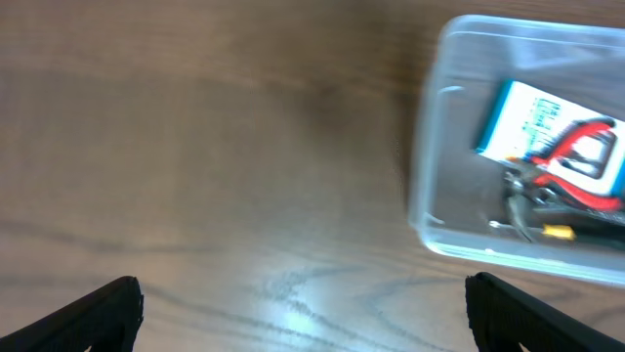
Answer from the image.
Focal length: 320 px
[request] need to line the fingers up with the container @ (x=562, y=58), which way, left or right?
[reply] Right
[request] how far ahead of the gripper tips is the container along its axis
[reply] 25.9 cm
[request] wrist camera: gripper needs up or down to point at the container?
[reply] Up
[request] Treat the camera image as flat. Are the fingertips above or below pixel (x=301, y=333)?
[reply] Above
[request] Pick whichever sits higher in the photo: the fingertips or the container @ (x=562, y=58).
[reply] The container @ (x=562, y=58)
